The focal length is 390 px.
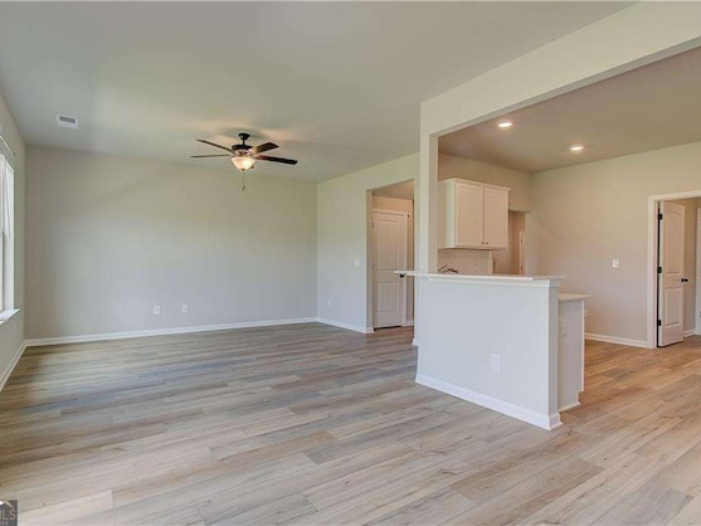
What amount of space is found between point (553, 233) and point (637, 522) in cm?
551

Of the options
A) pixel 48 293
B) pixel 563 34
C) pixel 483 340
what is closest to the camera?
pixel 563 34

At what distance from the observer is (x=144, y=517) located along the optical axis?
176 cm

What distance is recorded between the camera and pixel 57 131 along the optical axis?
460 cm

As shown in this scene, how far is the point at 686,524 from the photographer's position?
1798 mm

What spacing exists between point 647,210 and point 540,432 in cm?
439

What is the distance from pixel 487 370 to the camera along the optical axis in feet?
10.6

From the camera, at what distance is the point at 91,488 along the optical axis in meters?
1.99

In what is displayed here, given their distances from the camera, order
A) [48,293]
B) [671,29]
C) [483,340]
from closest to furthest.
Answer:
1. [671,29]
2. [483,340]
3. [48,293]

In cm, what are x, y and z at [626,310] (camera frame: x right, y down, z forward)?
(397, 68, 576)

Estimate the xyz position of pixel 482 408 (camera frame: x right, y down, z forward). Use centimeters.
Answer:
(105, 116, 317)

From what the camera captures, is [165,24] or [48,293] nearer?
[165,24]

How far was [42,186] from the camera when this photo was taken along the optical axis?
17.2 feet

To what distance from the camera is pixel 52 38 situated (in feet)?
8.79

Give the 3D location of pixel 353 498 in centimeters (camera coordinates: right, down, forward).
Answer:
(1, 116, 194)

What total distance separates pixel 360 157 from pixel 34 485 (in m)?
5.01

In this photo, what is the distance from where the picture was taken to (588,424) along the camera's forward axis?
9.44 feet

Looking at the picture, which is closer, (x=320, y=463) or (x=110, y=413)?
(x=320, y=463)

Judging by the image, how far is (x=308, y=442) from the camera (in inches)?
100

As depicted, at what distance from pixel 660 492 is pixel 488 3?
283 cm

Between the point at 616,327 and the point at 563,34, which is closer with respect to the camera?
the point at 563,34

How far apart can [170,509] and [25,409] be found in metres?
2.05

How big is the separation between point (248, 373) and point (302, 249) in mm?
3732
